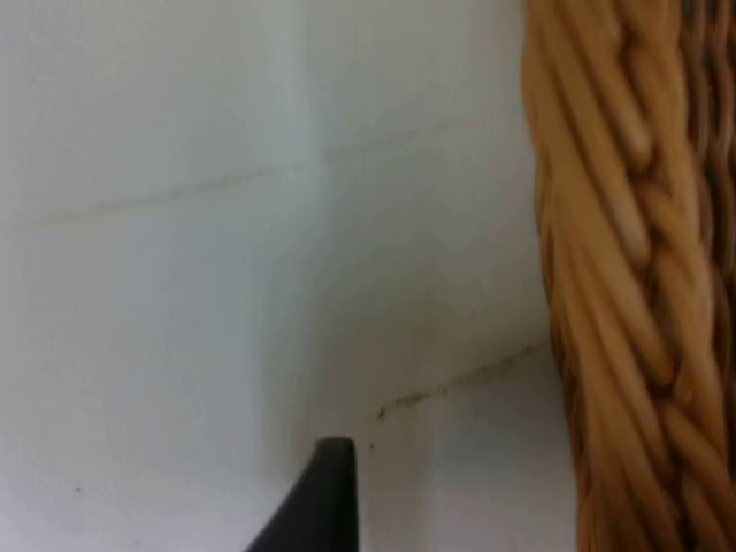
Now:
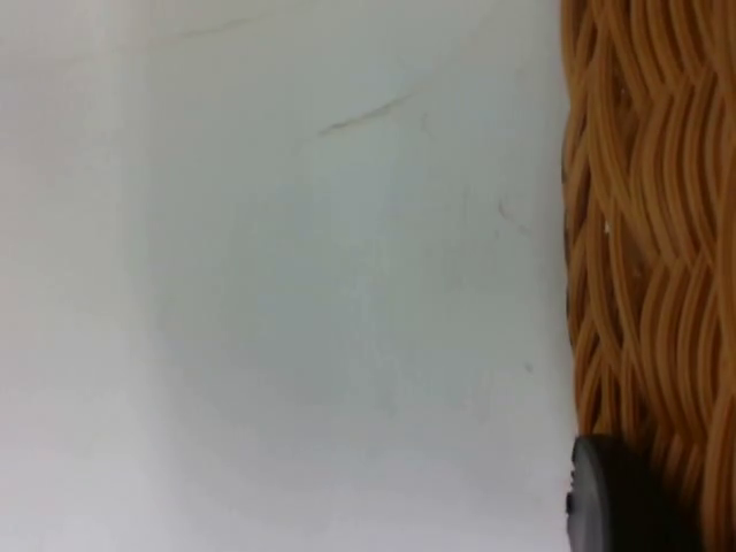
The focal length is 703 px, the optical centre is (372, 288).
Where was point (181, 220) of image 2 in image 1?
out of view
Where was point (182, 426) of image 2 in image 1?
out of view
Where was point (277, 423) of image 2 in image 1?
out of view
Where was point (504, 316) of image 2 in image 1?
out of view
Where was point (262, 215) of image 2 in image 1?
out of view
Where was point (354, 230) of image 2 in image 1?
out of view
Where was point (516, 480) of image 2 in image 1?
out of view
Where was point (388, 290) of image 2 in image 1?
out of view
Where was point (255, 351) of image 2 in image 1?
out of view
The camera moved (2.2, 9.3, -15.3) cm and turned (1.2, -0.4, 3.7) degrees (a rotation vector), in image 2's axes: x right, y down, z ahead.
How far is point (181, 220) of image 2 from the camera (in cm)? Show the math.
Match in image 1: out of view, so can't triangulate
Depth by eye ≈ 27.5 cm
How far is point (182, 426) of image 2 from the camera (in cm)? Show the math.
Match in image 1: out of view, so can't triangulate
Depth by eye ≈ 27.2 cm
